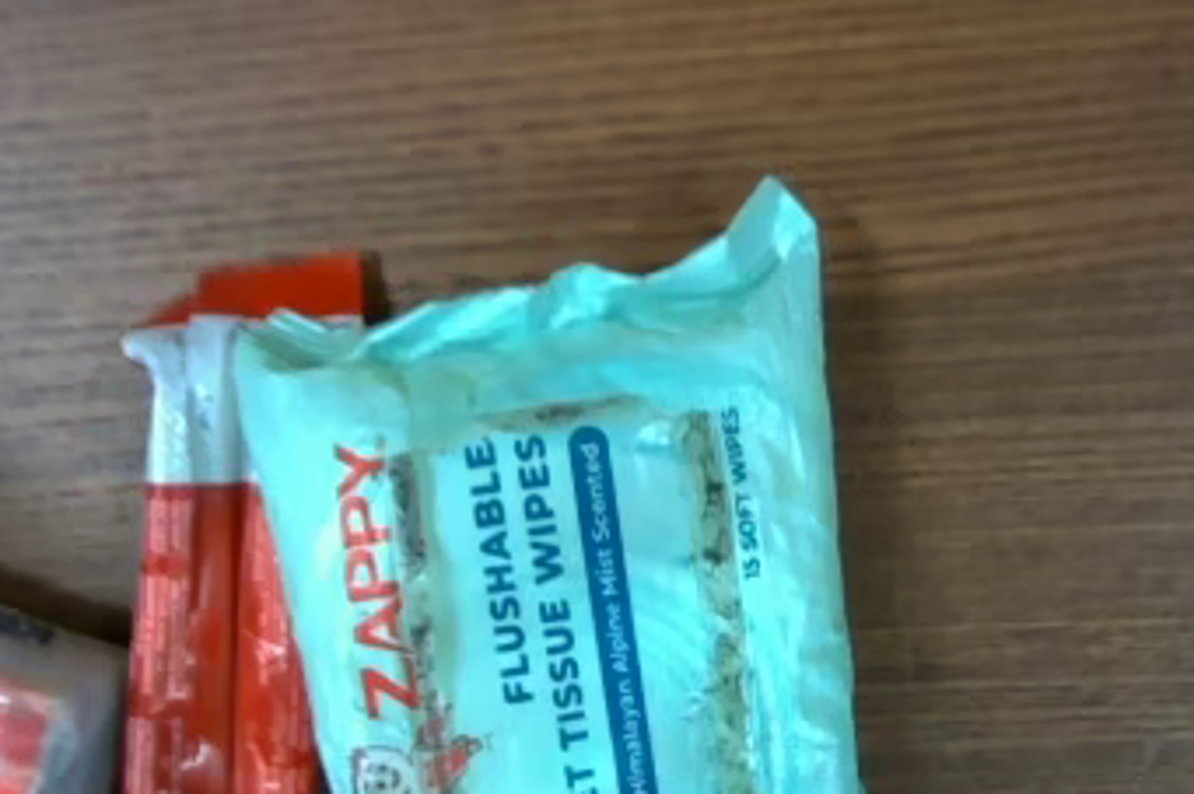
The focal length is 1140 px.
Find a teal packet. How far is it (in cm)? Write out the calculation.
Pixel: (540, 452)
Edges: (317, 726), (845, 634)
Apparent span = √((845 − 317)² + (726 − 634)²) = 536 px
Physical span ≈ 6.6 cm
Distance from the camera = focal length × physical span ÷ apparent span = 1140 × 6.6 ÷ 536 = 14.0 cm
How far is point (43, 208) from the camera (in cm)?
16.8
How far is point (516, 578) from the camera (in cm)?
13.8
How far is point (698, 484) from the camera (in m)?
0.140
